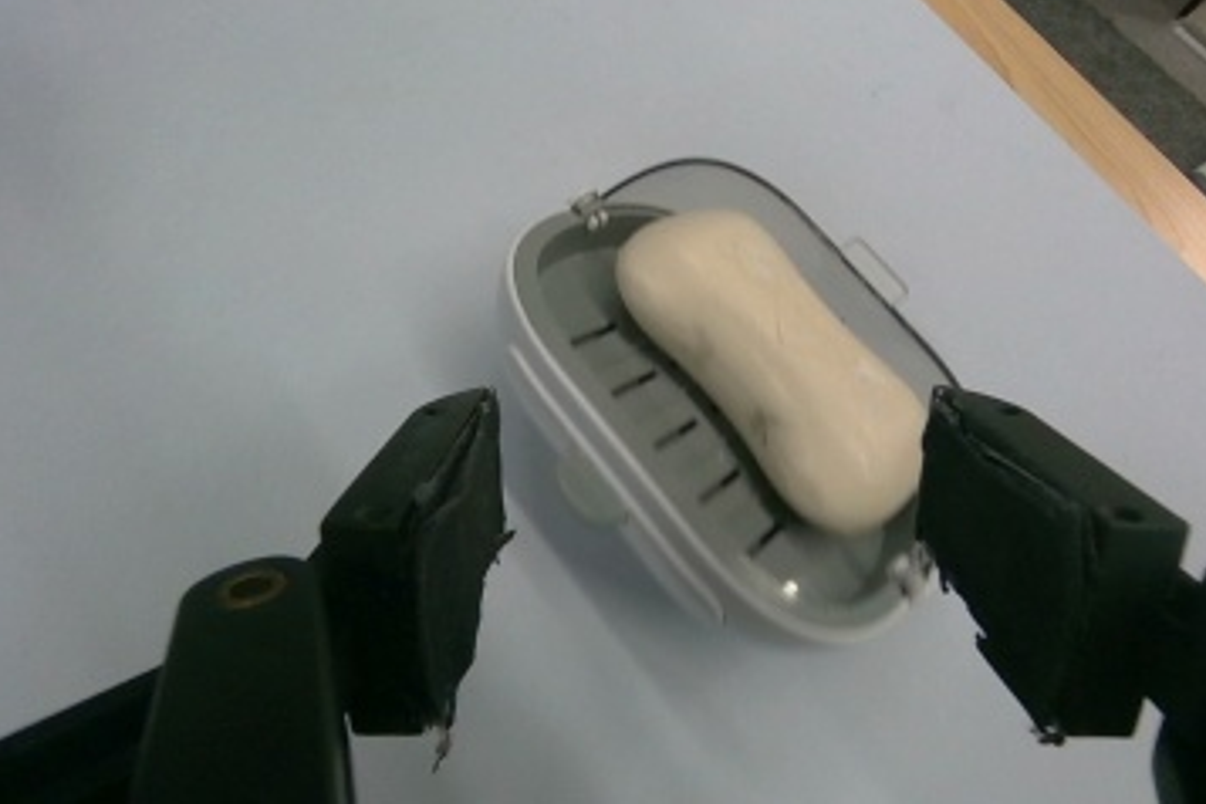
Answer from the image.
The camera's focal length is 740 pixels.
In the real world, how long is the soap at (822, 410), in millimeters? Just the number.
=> 91
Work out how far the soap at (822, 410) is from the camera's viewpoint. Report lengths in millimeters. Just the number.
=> 171
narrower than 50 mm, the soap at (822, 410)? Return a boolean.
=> true
